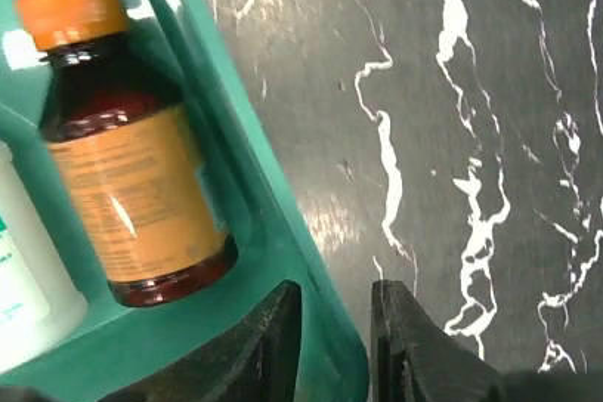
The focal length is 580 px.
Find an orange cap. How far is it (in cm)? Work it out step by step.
Position in the image: (73, 12)
Endpoints: (24, 24), (120, 0)
Apparent size = sqrt((120 - 24)^2 + (24 - 0)^2) = 99 px
True size ≈ 2.6 cm
Distance = focal length * true size / apparent size = 580 * 2.6 / 99 = 15.2 cm
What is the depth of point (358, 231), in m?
0.252
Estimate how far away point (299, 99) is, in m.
0.228
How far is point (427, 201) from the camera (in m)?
0.259
